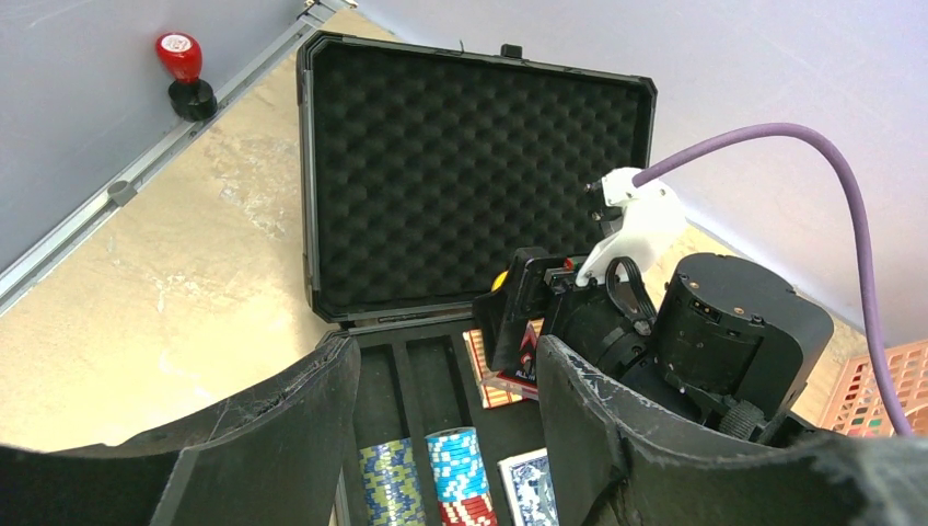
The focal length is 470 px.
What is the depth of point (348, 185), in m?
0.366
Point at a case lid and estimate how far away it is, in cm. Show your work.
Position in the image: (459, 141)
Edges: (448, 310), (480, 55)
Span in the image = sqrt((480 - 448)^2 + (310 - 55)^2) = 257 px
Real span ≈ 21.2 cm
Distance from the camera = focal length * real span / span in the image = 470 * 21.2 / 257 = 38.8 cm
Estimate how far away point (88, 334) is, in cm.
34.5
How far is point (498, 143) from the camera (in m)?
0.418
